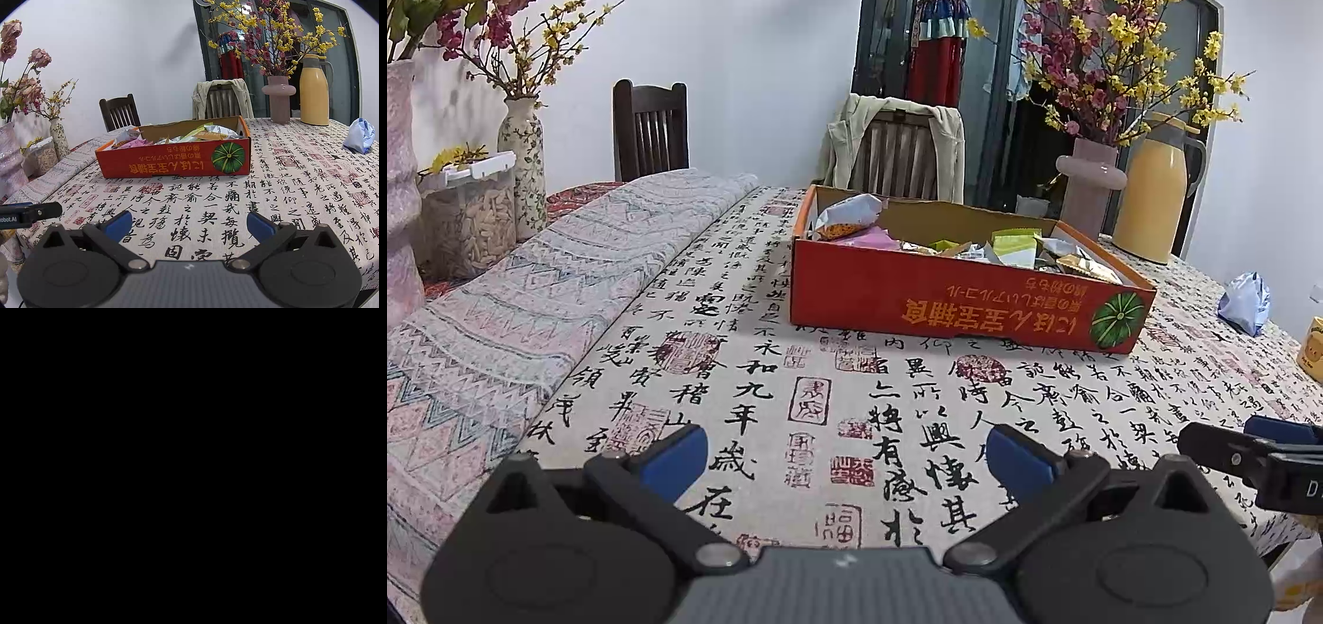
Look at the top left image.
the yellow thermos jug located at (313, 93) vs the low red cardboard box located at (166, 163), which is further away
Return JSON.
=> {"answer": "yellow thermos jug"}
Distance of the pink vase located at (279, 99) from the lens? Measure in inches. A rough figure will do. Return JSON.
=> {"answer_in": 24}
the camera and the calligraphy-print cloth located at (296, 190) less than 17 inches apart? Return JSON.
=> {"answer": true}
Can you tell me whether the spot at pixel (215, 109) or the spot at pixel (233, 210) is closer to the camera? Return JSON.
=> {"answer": "spot at pixel (233, 210)"}
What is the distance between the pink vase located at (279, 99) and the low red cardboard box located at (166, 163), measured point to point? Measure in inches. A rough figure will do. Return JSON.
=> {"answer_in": 22}
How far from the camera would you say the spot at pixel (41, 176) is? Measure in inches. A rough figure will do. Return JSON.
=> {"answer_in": 18}
